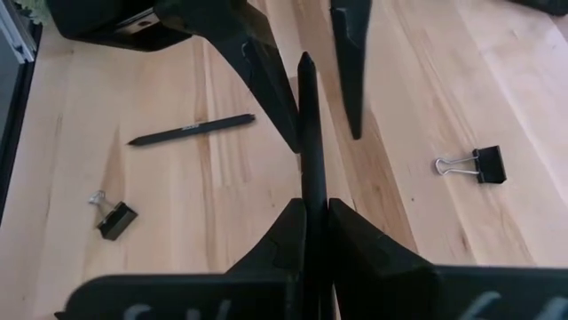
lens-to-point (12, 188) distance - 12.1 inches
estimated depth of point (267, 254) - 2.5 inches
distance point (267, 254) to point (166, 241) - 9.5 inches
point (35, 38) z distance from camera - 15.2 inches
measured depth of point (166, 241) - 10.6 inches
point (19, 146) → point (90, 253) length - 6.7 inches
